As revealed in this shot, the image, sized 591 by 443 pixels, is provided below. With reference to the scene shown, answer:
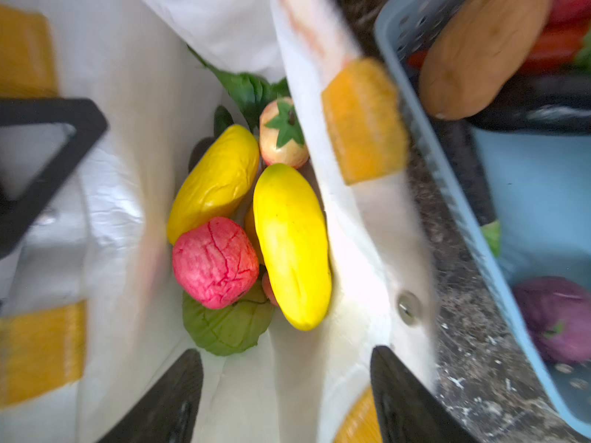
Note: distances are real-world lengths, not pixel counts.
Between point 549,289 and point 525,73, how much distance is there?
0.15m

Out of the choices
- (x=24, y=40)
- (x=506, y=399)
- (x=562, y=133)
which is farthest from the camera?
(x=506, y=399)

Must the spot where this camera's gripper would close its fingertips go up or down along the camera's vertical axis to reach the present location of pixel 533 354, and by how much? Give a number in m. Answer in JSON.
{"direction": "down", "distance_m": 0.031}

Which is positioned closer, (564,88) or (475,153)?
(564,88)

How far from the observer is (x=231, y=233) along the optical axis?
20.0cm

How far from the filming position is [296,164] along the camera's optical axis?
213mm

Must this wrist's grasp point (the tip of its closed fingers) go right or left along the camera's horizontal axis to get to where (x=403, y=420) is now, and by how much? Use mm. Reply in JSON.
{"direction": "right", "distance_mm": 35}

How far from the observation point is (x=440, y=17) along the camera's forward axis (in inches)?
7.80

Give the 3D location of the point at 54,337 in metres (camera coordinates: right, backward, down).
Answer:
(-0.122, -0.122, 0.055)

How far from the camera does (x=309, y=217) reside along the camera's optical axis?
16.9cm

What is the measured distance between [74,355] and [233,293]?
3.84 inches

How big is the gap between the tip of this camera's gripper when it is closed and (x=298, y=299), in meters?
0.08

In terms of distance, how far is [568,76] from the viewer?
0.17 meters

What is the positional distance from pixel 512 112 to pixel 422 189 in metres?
0.09

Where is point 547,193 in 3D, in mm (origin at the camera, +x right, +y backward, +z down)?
(216, -219, -23)

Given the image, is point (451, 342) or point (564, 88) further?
point (451, 342)

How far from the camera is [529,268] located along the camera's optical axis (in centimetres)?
22.7

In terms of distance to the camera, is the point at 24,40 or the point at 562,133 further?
the point at 562,133

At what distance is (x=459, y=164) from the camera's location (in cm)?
21.3

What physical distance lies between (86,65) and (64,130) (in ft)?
0.12

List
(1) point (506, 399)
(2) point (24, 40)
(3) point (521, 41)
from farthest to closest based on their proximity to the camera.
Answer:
(1) point (506, 399) → (3) point (521, 41) → (2) point (24, 40)

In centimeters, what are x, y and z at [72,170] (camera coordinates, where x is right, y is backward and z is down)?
(-11.6, -12.5, -2.5)

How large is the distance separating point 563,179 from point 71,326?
1.195ft

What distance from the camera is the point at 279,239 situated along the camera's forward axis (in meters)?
0.16

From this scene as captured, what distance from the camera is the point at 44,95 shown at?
115 mm

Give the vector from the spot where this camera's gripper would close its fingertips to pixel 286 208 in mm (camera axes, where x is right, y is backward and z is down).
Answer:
(-2, -69, -58)

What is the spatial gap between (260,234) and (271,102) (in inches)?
4.45
